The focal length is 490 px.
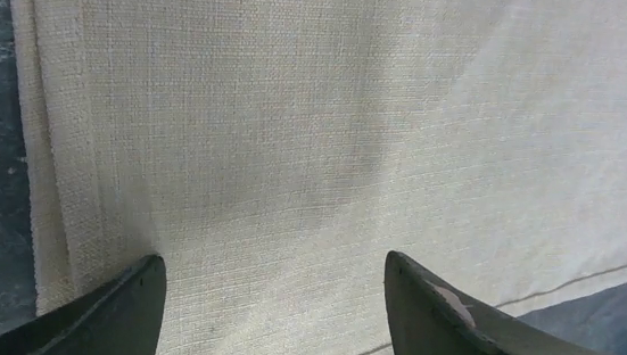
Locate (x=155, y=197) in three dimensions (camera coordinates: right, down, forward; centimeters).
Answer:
(-4.7, 0.6, 14.1)

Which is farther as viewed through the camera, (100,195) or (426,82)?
(426,82)

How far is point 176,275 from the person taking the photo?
0.153 metres

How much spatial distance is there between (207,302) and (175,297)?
0.040 feet

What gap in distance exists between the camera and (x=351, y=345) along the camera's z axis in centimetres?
21.2

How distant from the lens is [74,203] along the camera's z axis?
0.129 metres

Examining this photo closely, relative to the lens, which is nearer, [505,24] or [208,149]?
[208,149]

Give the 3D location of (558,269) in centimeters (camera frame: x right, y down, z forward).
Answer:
(13.9, 5.3, 28.9)

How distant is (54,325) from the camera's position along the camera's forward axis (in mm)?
86

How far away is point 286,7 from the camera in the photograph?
0.145 meters

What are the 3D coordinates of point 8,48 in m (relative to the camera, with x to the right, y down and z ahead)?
(-0.071, -0.030, 0.110)

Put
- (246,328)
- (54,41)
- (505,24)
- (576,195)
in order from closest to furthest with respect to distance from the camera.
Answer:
(54,41), (246,328), (505,24), (576,195)

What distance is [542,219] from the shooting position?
0.857 ft

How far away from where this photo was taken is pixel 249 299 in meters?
0.173

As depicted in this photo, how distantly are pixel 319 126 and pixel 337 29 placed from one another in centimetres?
3.1

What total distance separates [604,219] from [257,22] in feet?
0.830

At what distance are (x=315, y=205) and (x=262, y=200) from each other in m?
0.022

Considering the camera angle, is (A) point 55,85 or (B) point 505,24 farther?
(B) point 505,24

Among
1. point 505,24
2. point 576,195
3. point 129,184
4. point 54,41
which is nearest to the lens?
point 54,41

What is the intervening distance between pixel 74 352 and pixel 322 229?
4.36 inches

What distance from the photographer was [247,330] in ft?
0.580

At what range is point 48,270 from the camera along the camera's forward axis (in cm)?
13.0

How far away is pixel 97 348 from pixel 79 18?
3.05 inches
